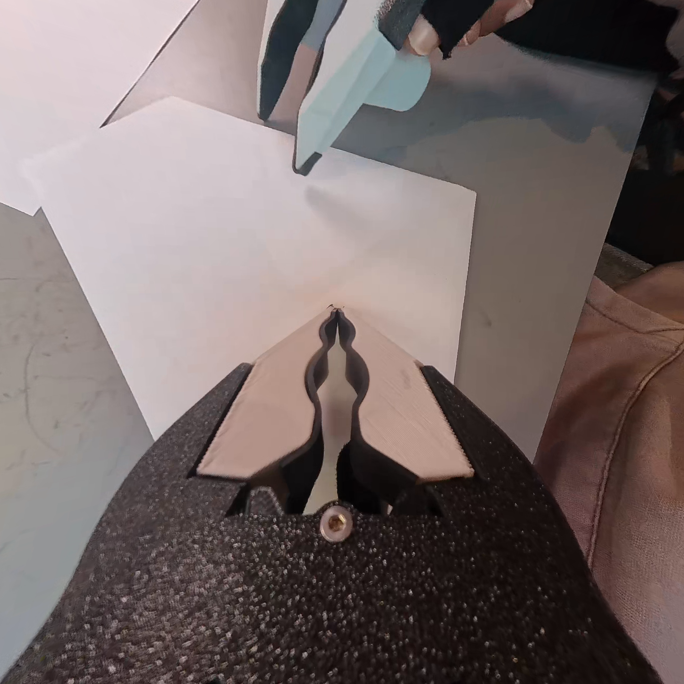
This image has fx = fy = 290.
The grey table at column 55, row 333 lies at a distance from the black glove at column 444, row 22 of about 0.22 m.
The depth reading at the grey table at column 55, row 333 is 0.14 m.
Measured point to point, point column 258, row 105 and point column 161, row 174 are 0.07 m apart.
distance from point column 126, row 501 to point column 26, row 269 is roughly 0.16 m
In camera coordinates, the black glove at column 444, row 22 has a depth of 0.11 m.
